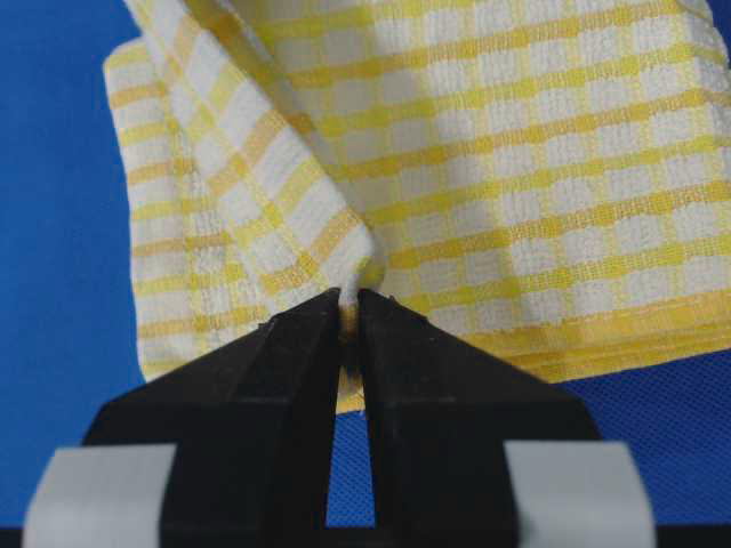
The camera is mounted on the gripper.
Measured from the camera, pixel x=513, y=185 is 0.21 m away.
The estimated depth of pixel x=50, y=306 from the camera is 0.24 m.
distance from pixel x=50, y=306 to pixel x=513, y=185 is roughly 0.15 m
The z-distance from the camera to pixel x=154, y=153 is 0.23 m.
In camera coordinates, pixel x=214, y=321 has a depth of 0.21 m.
